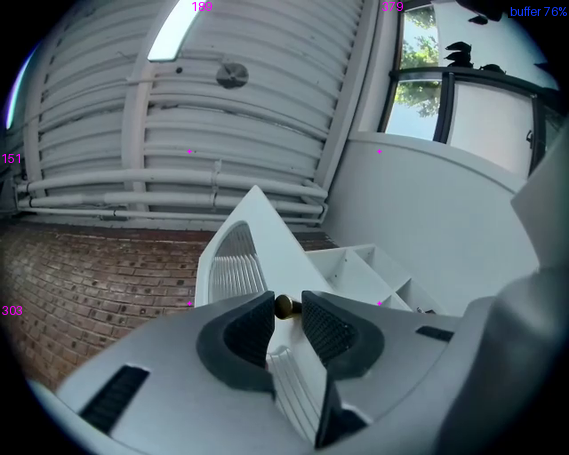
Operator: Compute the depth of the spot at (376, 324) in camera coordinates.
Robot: 4.5 centimeters
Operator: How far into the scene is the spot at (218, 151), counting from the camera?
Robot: 103.8 centimeters
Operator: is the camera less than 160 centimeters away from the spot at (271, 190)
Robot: yep
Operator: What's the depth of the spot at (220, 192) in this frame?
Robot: 94.5 centimeters
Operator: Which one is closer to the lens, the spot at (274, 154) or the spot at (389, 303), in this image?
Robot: the spot at (389, 303)
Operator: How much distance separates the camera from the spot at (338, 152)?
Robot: 125.5 centimeters
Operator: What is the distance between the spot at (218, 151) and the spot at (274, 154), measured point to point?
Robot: 53.4 centimeters
